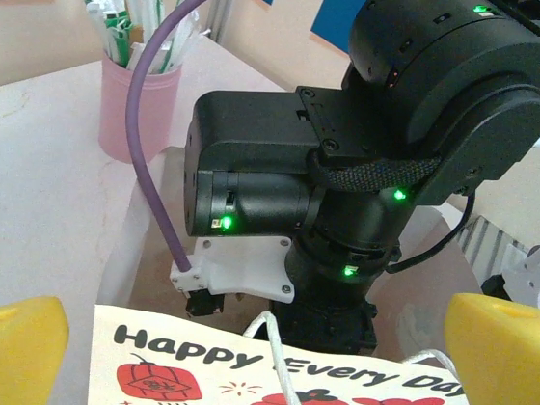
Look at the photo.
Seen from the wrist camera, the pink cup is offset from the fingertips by 12.2 cm left.
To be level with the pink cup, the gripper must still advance 42.0 cm.
